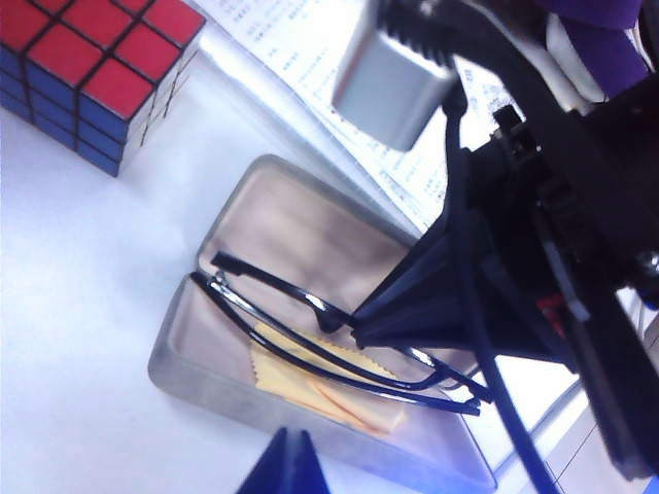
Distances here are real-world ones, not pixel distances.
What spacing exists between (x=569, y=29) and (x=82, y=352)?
37.8cm

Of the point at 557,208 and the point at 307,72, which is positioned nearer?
the point at 557,208

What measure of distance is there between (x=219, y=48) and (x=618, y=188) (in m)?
0.197

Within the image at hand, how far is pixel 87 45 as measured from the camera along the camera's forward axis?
0.526 feet

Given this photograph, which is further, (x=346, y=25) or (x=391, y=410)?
(x=346, y=25)

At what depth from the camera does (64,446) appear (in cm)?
18.2

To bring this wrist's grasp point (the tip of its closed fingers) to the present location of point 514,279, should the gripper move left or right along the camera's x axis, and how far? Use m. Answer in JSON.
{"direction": "right", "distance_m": 0.059}

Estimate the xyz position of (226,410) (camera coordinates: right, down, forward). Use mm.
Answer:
(-48, 70, 201)

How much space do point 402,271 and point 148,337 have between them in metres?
0.112

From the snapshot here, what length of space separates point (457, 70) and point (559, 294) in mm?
65

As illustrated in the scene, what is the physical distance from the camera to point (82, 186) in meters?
0.202

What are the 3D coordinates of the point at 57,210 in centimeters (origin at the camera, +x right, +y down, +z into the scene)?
(-11.7, -1.6, 19.6)

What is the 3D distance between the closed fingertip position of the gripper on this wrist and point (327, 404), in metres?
0.126

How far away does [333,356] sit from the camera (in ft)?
0.722

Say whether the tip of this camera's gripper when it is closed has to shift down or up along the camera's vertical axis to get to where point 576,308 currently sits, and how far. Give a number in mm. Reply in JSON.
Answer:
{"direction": "up", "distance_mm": 23}

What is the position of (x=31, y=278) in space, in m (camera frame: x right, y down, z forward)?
(-0.122, 0.012, 0.187)

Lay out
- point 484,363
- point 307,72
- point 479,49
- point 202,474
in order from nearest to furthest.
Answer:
point 479,49, point 484,363, point 202,474, point 307,72

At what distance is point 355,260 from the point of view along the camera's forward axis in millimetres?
249

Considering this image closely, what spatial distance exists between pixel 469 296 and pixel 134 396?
14.4cm

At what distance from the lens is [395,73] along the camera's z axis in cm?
12.0

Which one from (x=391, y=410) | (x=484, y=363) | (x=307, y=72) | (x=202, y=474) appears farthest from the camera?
(x=307, y=72)

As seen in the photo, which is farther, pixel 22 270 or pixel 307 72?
pixel 307 72

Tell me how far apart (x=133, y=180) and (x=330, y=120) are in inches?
4.21

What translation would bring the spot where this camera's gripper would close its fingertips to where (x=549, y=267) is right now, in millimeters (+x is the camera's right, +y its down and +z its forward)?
(68, -33, 37)

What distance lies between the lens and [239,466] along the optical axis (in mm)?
210

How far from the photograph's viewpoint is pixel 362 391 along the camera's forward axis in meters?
0.226

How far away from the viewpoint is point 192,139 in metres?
0.227
